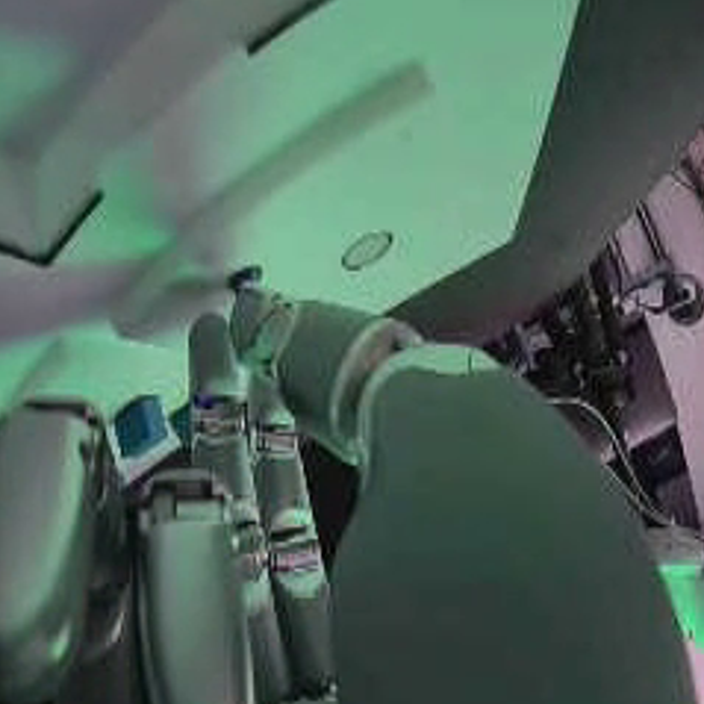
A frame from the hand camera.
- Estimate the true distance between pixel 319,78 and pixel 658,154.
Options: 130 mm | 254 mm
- 254 mm
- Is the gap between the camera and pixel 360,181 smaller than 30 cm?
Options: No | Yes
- Yes
